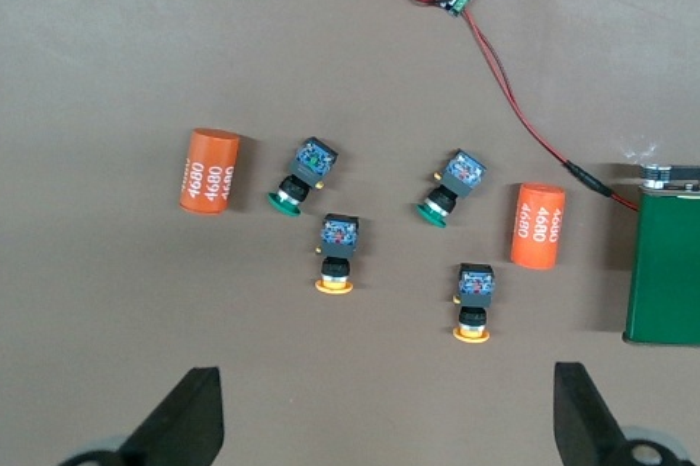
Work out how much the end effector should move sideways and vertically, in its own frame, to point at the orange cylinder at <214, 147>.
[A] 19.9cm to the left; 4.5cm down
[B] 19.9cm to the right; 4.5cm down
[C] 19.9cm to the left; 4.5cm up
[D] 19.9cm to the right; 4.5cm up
[C] 19.9cm to the left; 4.5cm up
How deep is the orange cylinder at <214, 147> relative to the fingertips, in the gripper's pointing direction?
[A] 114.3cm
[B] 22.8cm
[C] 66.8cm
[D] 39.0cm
[D] 39.0cm
